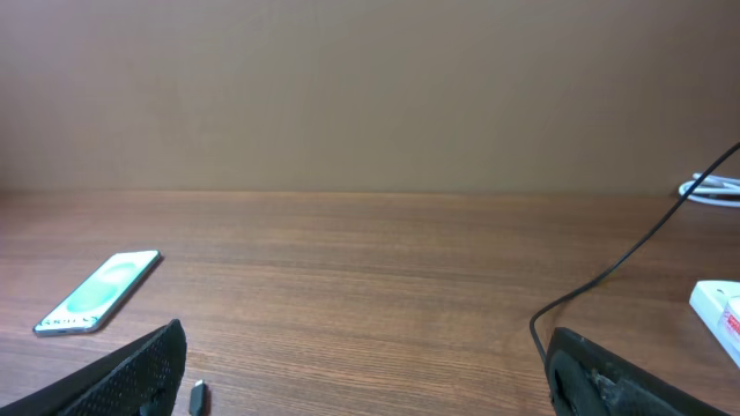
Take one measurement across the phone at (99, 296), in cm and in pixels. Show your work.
Real size: about 13.9 cm
Opposite edges: (58, 334), (149, 251)
Apparent size = sqrt((149 - 58)^2 + (334 - 251)^2) = 123 px
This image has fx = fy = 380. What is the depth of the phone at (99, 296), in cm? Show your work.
Depth = focal length * real size / apparent size = 380 * 13.9 / 123 = 42.9 cm
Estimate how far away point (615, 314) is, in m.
0.34
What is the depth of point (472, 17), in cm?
49.8
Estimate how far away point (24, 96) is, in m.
0.71
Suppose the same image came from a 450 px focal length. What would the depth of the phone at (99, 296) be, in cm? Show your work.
Depth = focal length * real size / apparent size = 450 * 13.9 / 123 = 50.9 cm
